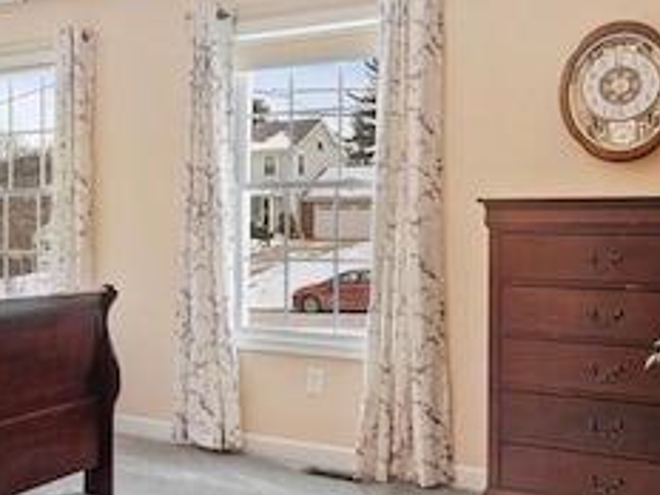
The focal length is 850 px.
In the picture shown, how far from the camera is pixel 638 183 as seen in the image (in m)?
3.80

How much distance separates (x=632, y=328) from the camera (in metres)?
3.31

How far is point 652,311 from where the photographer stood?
3.28 metres

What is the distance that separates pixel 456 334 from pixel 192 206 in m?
1.52

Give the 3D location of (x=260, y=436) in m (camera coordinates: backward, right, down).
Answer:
(-4.51, -0.39, 1.01)

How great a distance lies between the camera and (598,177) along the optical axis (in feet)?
12.7

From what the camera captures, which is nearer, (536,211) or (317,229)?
(536,211)

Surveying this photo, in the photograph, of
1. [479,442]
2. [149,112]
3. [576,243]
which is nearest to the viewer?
[576,243]

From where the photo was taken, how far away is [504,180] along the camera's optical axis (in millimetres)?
4019

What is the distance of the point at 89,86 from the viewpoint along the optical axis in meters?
4.87

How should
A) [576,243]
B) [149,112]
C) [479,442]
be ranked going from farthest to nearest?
[149,112]
[479,442]
[576,243]

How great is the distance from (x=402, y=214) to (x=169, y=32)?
175 centimetres

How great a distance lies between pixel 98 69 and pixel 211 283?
151cm

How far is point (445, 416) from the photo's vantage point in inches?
159

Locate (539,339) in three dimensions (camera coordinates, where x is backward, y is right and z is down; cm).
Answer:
(-344, 78, 36)

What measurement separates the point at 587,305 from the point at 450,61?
1372mm

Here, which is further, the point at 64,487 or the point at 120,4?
the point at 120,4

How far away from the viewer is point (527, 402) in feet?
11.3

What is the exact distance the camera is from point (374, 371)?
13.6ft

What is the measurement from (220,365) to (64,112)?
1.78m

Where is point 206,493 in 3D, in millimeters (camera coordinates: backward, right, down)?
(-3771, -571, 1111)

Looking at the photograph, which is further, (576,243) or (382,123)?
(382,123)

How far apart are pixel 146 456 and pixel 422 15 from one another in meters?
2.57
